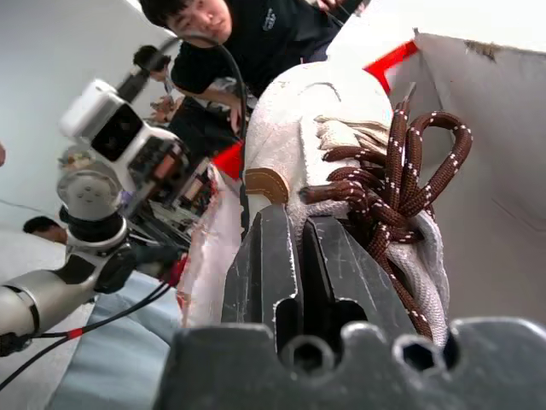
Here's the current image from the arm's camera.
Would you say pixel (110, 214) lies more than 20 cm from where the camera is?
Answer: Yes.
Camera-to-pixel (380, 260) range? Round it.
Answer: It's roughly 8 cm from the lens.
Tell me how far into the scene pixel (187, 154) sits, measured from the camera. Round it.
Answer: Approximately 29 cm.
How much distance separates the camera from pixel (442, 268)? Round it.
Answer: It's about 9 cm away.
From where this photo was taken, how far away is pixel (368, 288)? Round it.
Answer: Roughly 6 cm from the viewpoint.
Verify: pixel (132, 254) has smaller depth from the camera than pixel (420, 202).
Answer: No.
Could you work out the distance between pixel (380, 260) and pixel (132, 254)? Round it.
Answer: My estimate is 38 cm.
